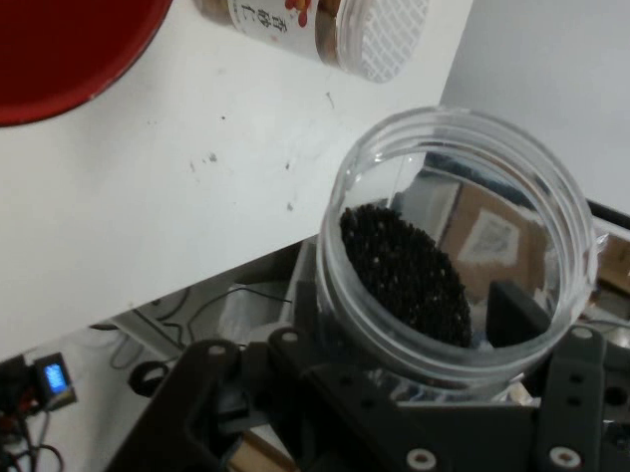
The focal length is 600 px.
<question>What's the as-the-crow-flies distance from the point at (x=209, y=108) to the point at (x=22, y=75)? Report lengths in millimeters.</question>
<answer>approximately 173 millimeters</answer>
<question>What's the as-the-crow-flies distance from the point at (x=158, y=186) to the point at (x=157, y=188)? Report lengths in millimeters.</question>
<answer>approximately 2 millimeters</answer>
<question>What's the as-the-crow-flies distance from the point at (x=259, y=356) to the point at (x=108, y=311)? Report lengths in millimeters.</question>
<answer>approximately 288 millimeters</answer>
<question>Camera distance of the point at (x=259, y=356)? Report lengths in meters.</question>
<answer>approximately 0.143 meters</answer>
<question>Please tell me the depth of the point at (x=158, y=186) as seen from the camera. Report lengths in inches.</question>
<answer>approximately 15.4 inches</answer>
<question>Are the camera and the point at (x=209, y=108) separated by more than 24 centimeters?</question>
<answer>yes</answer>
